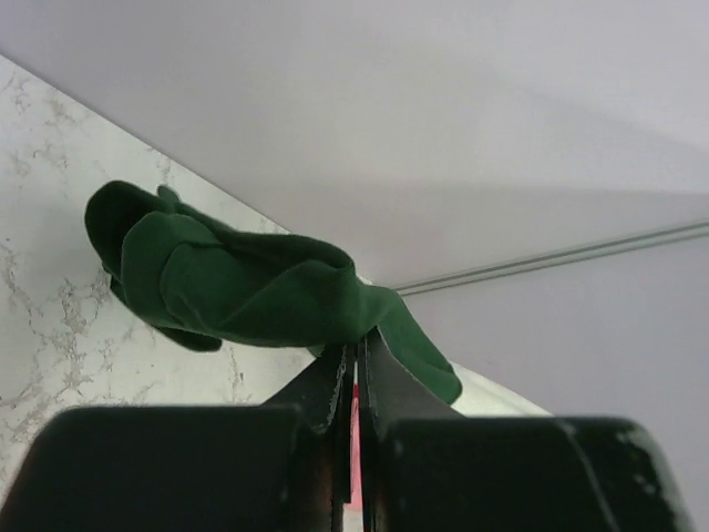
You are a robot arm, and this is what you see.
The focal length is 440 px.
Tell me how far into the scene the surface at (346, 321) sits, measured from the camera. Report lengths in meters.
about 0.126 m
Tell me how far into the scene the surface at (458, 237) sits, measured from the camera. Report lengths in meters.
about 0.941 m
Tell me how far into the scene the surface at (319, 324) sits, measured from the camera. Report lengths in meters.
about 0.129 m
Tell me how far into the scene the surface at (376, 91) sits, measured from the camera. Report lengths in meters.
about 0.576 m
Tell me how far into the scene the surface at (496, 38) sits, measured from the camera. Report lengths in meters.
about 0.496 m
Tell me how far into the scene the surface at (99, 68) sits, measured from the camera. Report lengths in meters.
about 0.552 m
